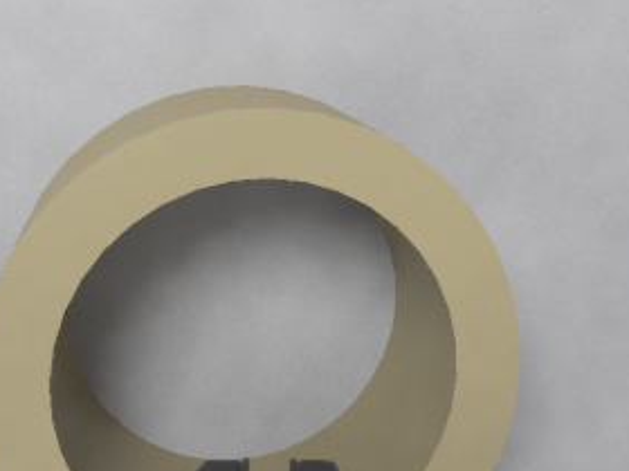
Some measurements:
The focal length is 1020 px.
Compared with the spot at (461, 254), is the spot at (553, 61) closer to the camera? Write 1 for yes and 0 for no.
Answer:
0
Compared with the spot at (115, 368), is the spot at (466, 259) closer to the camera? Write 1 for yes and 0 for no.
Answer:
1
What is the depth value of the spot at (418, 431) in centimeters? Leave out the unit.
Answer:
21.4
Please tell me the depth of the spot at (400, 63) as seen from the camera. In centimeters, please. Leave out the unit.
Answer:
23.4
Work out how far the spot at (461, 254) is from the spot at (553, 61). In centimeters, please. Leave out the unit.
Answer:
7.0
